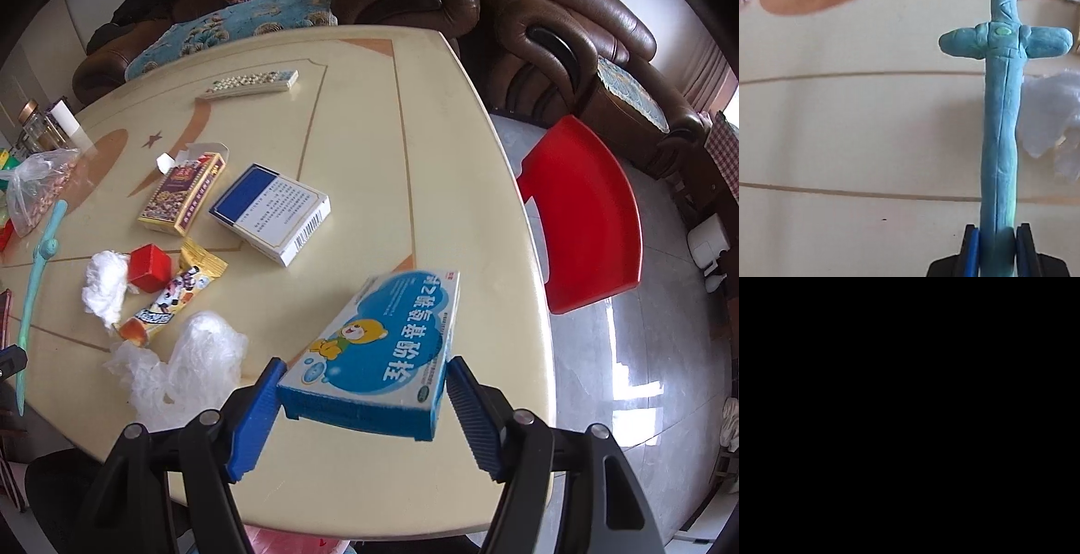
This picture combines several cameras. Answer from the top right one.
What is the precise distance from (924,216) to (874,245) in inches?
1.71

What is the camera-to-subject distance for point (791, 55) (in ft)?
0.968

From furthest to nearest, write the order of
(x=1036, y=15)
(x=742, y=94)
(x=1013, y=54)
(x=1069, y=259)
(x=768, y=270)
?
1. (x=742, y=94)
2. (x=1036, y=15)
3. (x=768, y=270)
4. (x=1069, y=259)
5. (x=1013, y=54)

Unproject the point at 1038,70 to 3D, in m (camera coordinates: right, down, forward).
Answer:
(0.103, -0.057, 0.238)

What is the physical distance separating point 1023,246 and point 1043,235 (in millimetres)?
116

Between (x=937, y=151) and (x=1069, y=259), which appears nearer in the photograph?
(x=1069, y=259)

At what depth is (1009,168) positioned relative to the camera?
0.377 feet

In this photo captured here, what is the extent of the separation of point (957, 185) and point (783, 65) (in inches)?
8.17

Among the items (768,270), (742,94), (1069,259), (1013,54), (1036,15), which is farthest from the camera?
(742,94)

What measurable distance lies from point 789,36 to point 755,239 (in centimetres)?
19.8

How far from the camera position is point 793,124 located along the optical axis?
265 millimetres

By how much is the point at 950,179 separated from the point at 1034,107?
77 millimetres

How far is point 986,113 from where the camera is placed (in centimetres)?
12.3

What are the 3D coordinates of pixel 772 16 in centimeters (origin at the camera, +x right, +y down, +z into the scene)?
(-16.8, -13.9, 32.5)

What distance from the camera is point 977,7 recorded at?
27.2cm

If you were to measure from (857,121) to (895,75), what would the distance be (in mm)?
49

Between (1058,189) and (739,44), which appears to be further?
(739,44)

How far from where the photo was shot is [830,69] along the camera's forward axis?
278mm

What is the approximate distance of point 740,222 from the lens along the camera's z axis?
0.247 meters

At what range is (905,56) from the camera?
26.6cm

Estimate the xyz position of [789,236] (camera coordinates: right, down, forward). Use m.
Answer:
(-0.102, 0.075, 0.233)

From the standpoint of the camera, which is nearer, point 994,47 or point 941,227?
point 994,47

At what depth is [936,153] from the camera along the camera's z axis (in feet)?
0.756
